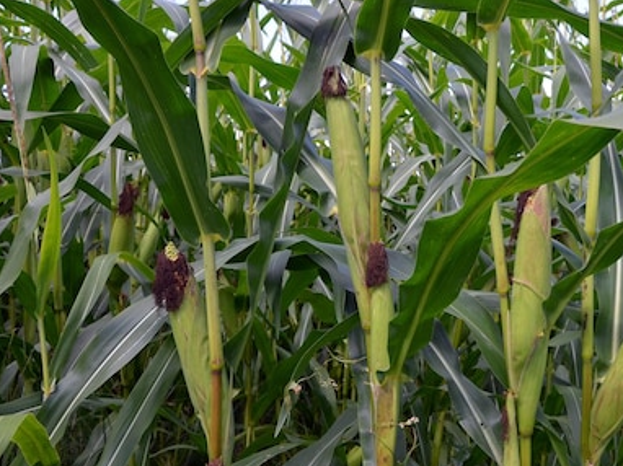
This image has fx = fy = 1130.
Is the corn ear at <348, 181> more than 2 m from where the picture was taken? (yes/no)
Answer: no
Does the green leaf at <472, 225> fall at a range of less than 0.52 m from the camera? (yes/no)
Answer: no
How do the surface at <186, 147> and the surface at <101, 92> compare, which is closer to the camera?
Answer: the surface at <186, 147>
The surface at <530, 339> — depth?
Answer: around 1.24 m
